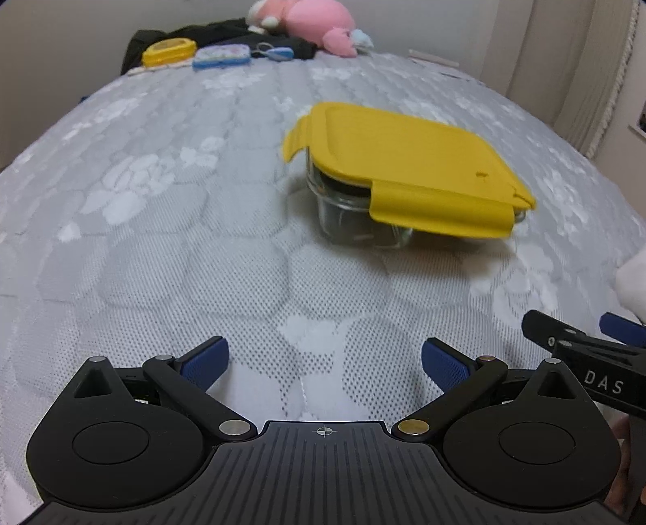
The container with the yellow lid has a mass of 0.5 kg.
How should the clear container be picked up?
Grip it firmly by the sides of its clear body and keep it level, rather than pulling on the lid's clips.
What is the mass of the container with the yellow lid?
0.5 kg
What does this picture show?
A black gripper faces a pale grey quilted mattress with a yellow-lidded clear container on it, and a pink plush and other small items lie at the far end.
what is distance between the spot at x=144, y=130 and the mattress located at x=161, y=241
251 mm
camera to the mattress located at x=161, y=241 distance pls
213 mm
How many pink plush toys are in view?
One
